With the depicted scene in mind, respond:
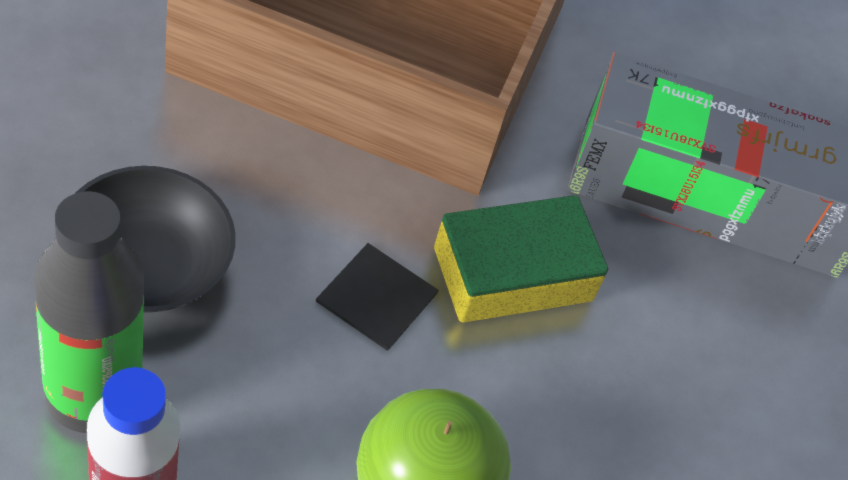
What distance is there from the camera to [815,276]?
968 millimetres

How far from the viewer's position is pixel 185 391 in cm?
84.6

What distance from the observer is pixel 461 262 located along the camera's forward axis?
884mm

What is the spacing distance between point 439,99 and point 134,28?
0.228 m

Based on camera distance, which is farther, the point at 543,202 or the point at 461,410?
the point at 543,202

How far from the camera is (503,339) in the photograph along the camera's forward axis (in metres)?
0.901

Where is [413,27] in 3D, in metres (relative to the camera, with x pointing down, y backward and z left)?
(-0.147, -1.032, 0.007)

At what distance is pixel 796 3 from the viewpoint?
111.4 centimetres

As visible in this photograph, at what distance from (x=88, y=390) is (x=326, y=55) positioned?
0.258 meters

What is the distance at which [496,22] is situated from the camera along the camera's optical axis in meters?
1.048

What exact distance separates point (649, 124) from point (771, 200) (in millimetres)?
90

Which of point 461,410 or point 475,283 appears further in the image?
point 475,283

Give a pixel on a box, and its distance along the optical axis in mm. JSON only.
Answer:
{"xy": [717, 164], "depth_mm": 917}

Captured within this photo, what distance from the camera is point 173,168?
933 millimetres

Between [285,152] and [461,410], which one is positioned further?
[285,152]

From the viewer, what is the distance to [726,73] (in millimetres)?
1060

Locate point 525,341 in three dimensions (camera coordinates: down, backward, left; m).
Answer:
(0.061, -0.903, -0.061)

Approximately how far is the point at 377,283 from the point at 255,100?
0.507 feet
